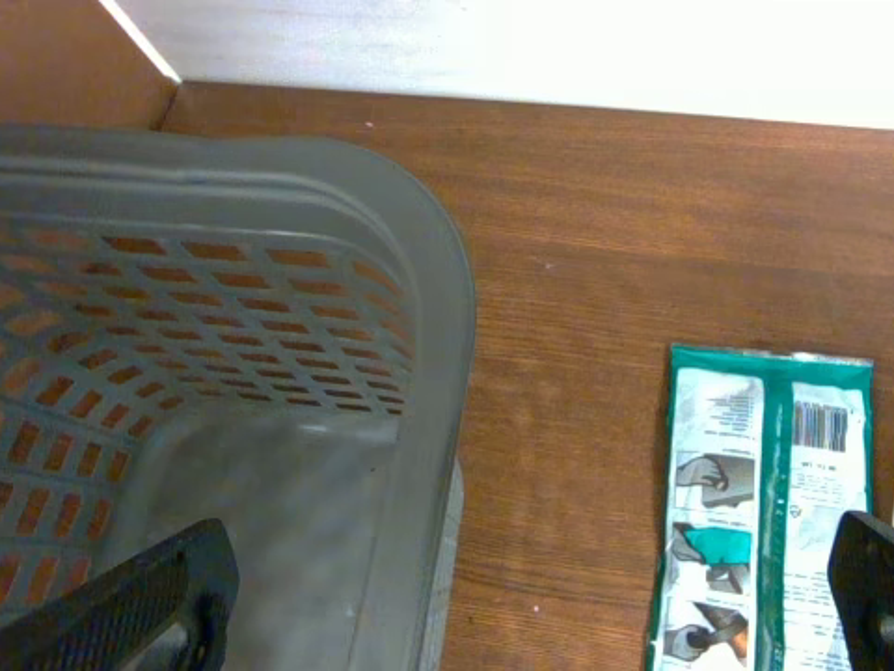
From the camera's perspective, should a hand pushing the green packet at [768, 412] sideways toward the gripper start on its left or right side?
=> Right.
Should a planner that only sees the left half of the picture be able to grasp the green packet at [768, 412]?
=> No.
